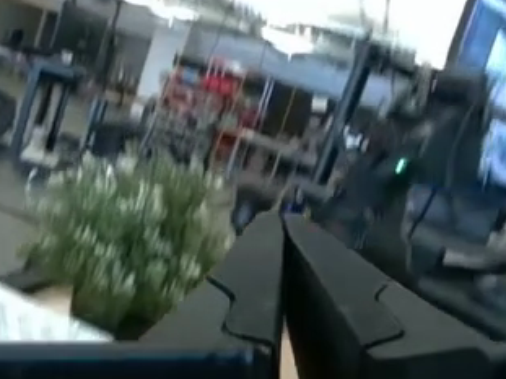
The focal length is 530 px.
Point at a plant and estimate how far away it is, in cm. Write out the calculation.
Location: (134, 241)
Opposite edges: (70, 282), (193, 166)
Span in the image = sqrt((193 - 70)**2 + (282 - 166)**2) = 169 px
True span ~ 14.7 cm
Depth = focal length * true span / span in the image = 530 * 14.7 / 169 = 46.1 cm
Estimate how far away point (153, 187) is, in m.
0.447
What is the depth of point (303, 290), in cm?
8.4
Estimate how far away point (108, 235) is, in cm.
42.4
